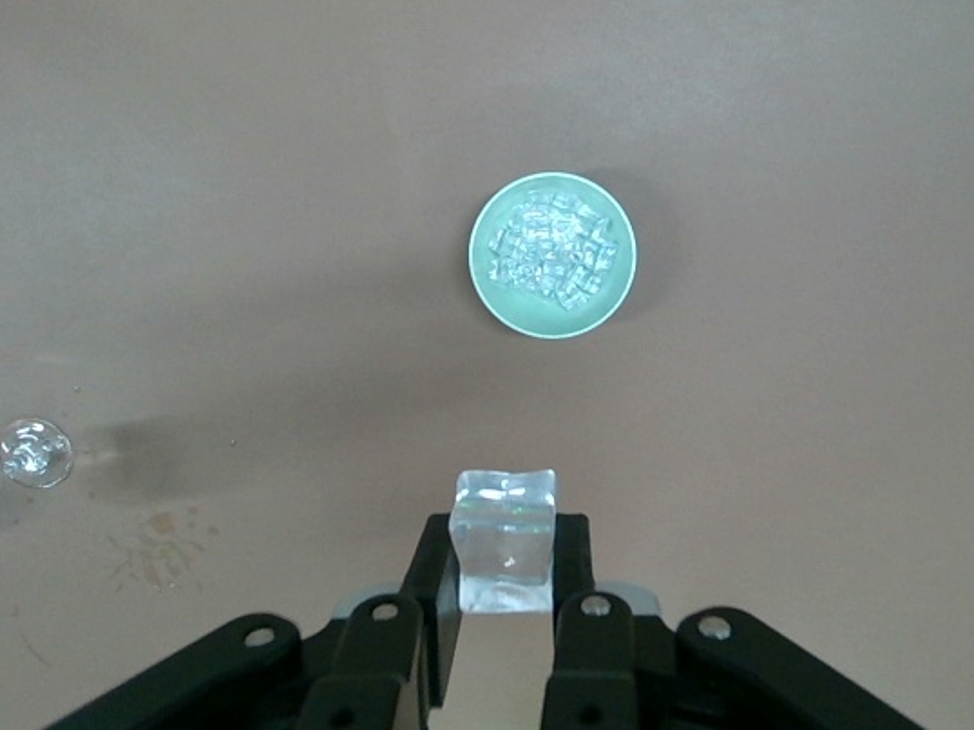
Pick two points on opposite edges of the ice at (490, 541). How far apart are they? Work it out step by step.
Real size ~ 2.1 cm
Edge pixels: (453, 541), (553, 541)
Apparent size = 553 - 453 = 100 px
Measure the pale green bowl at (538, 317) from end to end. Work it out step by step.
Real size ~ 13.5 cm
Edge pixels: (469, 255), (636, 255)
Apparent size = 636 - 469 = 167 px
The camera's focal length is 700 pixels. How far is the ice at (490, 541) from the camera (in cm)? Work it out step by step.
Depth = focal length * real size / apparent size = 700 * 2.1 / 100 = 14.7 cm
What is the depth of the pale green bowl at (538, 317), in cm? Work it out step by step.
Depth = focal length * real size / apparent size = 700 * 13.5 / 167 = 56.6 cm
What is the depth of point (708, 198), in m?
0.601
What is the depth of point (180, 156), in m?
0.601
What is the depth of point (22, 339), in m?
0.635
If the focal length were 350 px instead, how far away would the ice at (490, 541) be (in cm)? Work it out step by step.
Depth = focal length * real size / apparent size = 350 * 2.1 / 100 = 7.3 cm
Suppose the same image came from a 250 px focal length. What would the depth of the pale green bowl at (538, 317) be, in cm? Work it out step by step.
Depth = focal length * real size / apparent size = 250 * 13.5 / 167 = 20.2 cm
